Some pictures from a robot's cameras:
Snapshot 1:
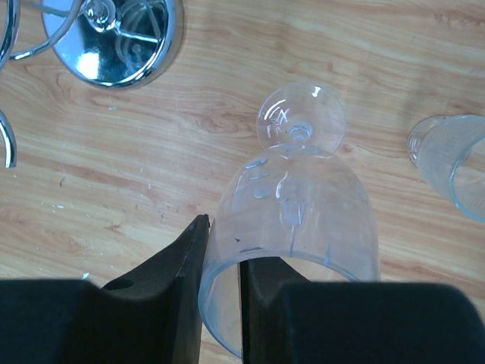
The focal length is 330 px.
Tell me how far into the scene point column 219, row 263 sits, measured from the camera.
101 mm

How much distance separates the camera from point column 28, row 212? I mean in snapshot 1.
419 mm

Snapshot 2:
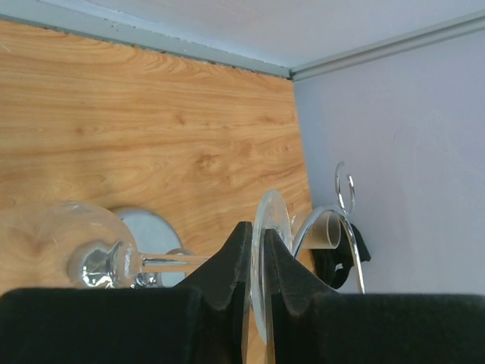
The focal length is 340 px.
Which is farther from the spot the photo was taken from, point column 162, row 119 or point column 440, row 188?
point column 440, row 188

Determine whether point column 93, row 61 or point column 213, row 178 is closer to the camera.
point column 93, row 61

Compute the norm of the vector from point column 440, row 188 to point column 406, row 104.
200 mm

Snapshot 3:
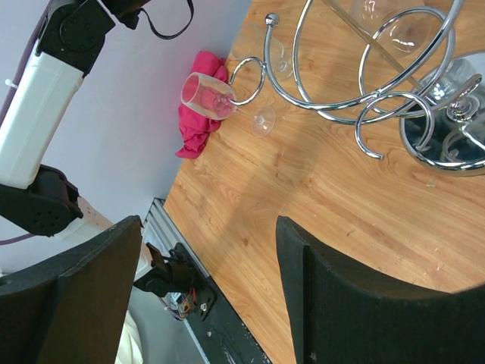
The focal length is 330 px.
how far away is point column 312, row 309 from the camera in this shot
91 mm

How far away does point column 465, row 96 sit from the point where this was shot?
376 mm

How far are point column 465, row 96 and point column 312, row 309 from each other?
387 mm

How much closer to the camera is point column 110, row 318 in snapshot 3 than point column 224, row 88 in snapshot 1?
232 mm

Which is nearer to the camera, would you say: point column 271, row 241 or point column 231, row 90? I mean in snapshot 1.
point column 271, row 241

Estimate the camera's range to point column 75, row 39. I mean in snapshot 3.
346 mm

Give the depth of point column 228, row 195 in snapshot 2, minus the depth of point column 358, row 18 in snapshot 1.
240 mm

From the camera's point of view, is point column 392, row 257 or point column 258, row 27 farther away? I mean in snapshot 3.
point column 258, row 27

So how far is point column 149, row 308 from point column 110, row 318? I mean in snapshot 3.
806 mm

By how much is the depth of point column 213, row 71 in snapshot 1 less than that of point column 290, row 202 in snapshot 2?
383 mm

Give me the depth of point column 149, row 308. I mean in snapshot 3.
832 mm

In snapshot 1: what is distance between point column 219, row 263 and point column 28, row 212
420 mm

